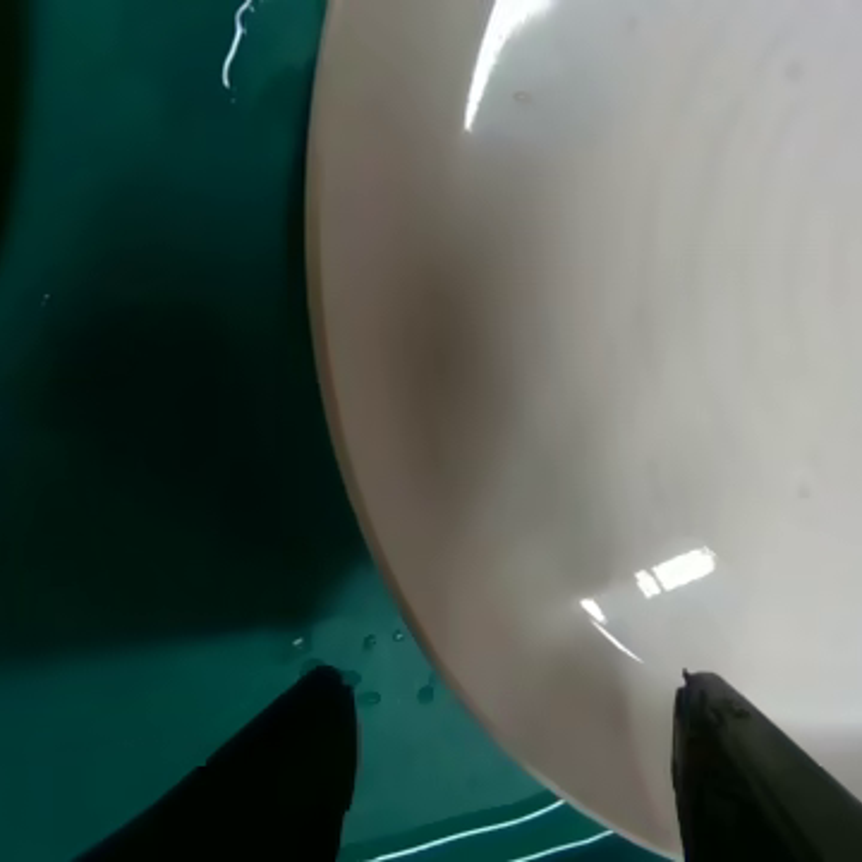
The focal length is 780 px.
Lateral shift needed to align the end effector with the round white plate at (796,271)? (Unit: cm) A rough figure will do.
right 4 centimeters
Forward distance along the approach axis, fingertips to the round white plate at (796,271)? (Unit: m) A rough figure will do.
around 0.03 meters
